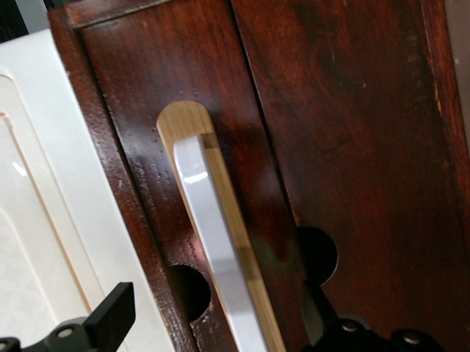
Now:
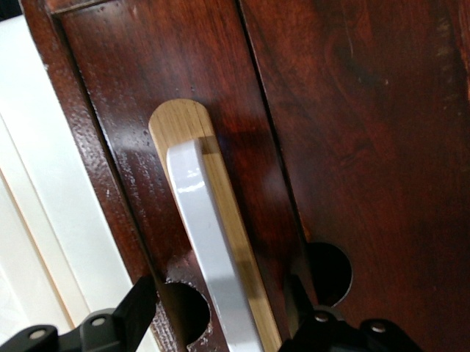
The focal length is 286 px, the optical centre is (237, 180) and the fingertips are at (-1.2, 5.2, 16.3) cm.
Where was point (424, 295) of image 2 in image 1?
[402, 274]
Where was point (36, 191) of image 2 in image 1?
[57, 182]
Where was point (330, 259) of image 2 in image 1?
[318, 243]
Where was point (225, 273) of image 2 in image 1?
[226, 256]
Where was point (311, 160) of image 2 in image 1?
[299, 154]
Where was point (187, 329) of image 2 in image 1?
[190, 308]
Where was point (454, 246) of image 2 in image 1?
[428, 230]
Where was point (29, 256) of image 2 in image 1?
[49, 241]
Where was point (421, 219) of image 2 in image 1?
[398, 206]
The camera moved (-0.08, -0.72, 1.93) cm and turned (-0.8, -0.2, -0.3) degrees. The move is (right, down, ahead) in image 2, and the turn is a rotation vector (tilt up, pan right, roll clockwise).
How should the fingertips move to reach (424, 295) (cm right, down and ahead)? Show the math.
In image 1: (402, 274)
Lens distortion: small
With the camera's turn undone = (402, 274) rotated by (0.8, 0.2, 0.3) degrees = (402, 271)
Shift in y = 271 - 295 = -24 px
Pixels from centre = 271 - 180 = 91 px
Depth = (focal length * move down - pixels from centre * move ahead) / shift = (286 * (-0.72) - 91 * 1.93) / (-24) = (-205.92 - 175.63) / (-24) = -381.55 / (-24) = 15.9 cm
Right of the camera = (x - centre x) * depth / focal length = (424 - 237) * 15.9 / 286 = 10.4 cm
Down from the camera = (y - centre y) * depth / focal length = (295 - 180) * 15.9 / 286 = 6.4 cm
From the fingertips = (right, down, depth) - fingertips = (10.4, 6.4, 15.9) - (-1.2, 5.2, 16.3) = (11.6, 1.2, -0.4) cm
Between the fingers? no
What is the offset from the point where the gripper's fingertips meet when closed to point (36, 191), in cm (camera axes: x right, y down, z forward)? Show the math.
In image 1: (57, 182)
Lens distortion: small
With the camera's turn undone = (57, 182) rotated by (0.8, 0.2, 0.3) degrees = (58, 177)
Shift in x = 58 - 36 = 22 px
Pixels from centre = 58 - 237 = -179 px
Depth = (focal length * move right - pixels from centre * move ahead) / shift = (286 * (-0.08) - (-179) * 1.93) / 22 = (-22.88 - (-345.47)) / 22 = 322.59 / 22 = 14.7 cm
Right of the camera = (x - centre x) * depth / focal length = (36 - 237) * 14.7 / 286 = -10.3 cm
Down from the camera = (y - centre y) * depth / focal length = (191 - 180) * 14.7 / 286 = 0.6 cm
From the fingertips = (right, down, depth) - fingertips = (-10.3, 0.6, 14.7) - (-1.2, 5.2, 16.3) = (-9.1, -4.6, -1.6) cm
Between the fingers? no
